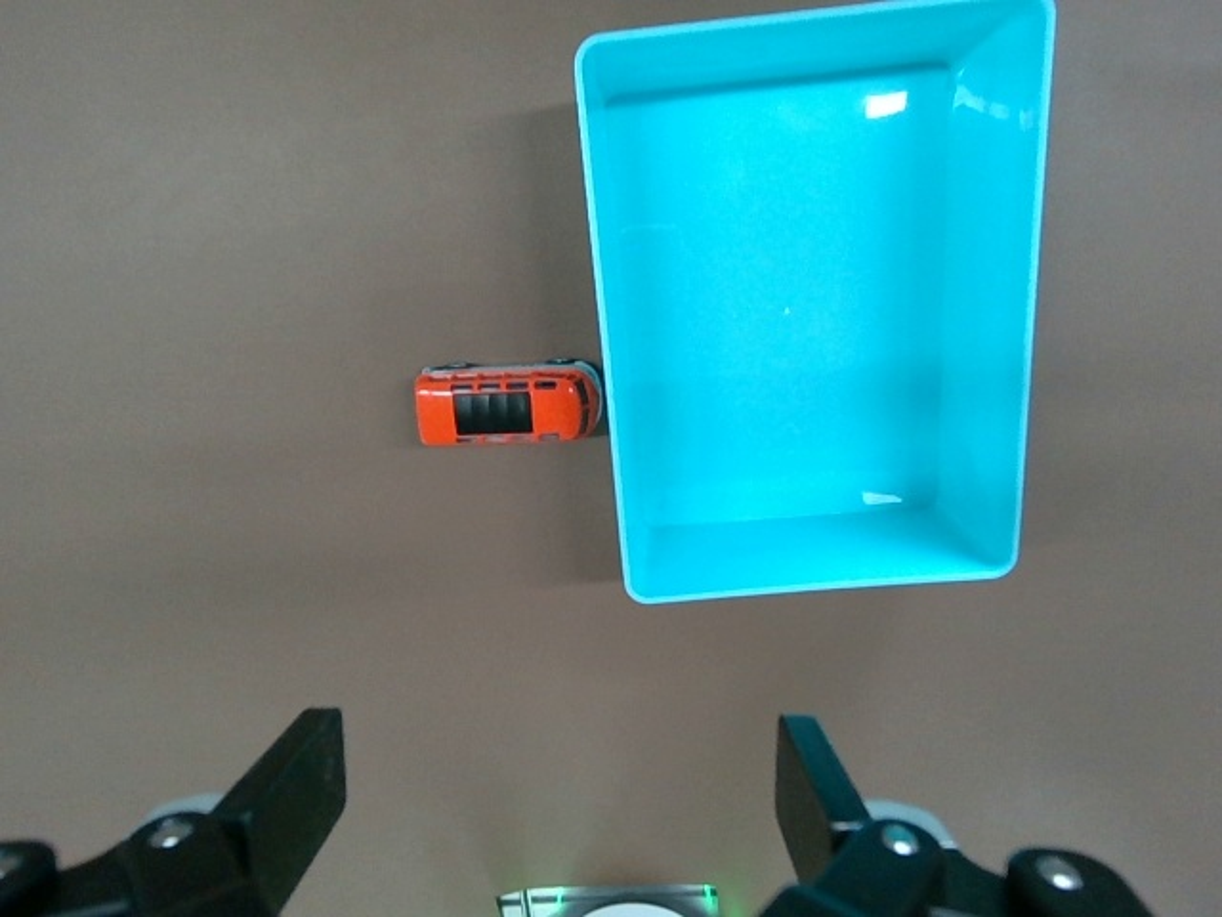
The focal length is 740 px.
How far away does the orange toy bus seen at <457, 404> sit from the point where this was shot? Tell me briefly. Close to 0.48 m.
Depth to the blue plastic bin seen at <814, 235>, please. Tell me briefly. The depth is 0.49 m.
